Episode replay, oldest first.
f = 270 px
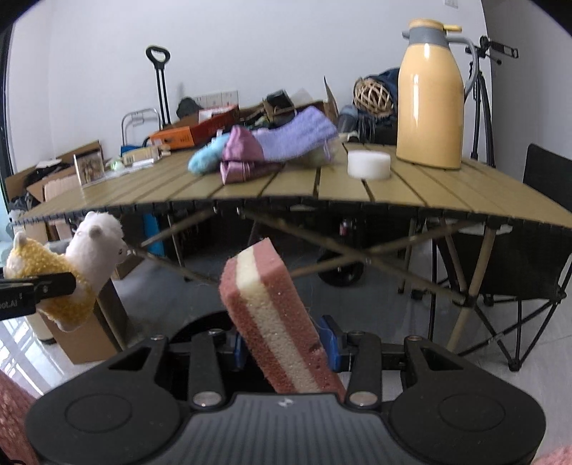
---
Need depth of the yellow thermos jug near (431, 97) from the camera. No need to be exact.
Approximately 37 cm
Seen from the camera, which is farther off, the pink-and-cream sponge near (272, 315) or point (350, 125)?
Point (350, 125)
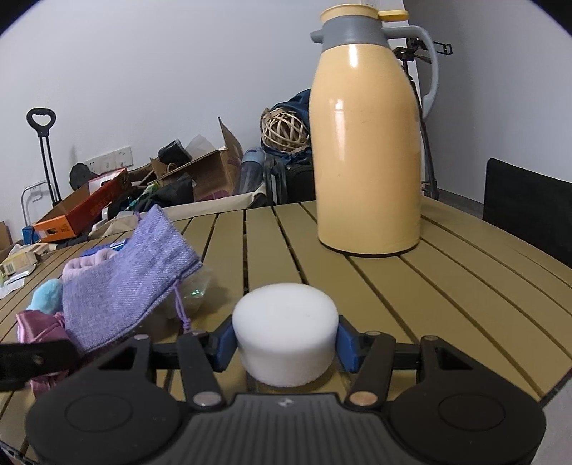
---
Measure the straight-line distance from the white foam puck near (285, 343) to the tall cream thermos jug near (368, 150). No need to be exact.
Approximately 23 cm
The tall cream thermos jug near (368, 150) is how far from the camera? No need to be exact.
Approximately 26 cm
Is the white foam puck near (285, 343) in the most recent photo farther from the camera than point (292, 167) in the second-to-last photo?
Nope
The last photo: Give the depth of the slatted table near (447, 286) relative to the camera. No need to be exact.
Approximately 23 cm
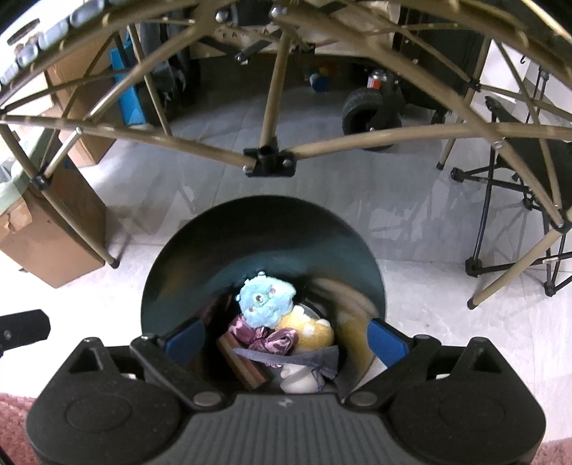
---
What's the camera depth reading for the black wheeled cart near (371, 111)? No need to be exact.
Approximately 60 cm
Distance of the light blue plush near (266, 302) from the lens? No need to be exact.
Approximately 41 cm
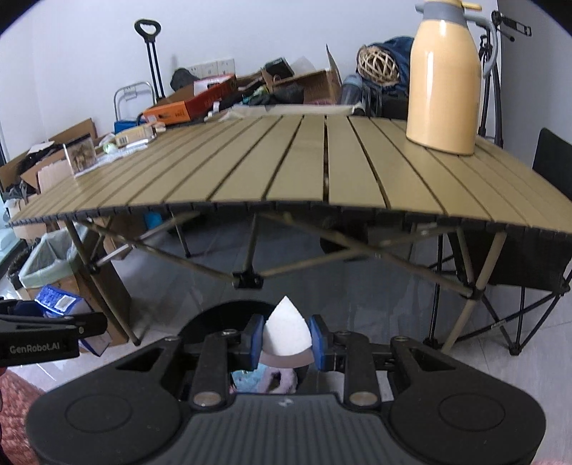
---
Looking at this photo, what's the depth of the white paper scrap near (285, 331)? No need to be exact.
Approximately 13 cm
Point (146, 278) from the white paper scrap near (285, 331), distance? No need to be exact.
Approximately 98 cm
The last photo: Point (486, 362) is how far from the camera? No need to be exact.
Approximately 56 cm
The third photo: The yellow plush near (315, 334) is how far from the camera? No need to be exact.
Approximately 42 cm
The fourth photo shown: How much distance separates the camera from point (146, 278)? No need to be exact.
Approximately 94 cm
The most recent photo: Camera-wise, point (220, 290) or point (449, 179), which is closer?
Point (449, 179)
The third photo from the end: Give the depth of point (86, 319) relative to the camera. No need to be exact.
Approximately 18 cm
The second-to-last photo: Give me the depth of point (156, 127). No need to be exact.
Approximately 83 cm
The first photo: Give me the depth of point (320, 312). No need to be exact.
Approximately 84 cm
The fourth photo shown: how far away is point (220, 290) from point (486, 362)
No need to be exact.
Approximately 87 cm
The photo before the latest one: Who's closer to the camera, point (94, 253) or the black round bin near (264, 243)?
The black round bin near (264, 243)
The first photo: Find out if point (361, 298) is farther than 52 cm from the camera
Yep
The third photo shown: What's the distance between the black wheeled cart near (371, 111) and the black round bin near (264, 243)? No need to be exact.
Approximately 52 cm
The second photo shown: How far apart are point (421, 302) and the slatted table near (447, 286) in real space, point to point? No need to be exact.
Approximately 4 cm
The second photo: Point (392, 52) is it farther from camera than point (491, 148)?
Nope
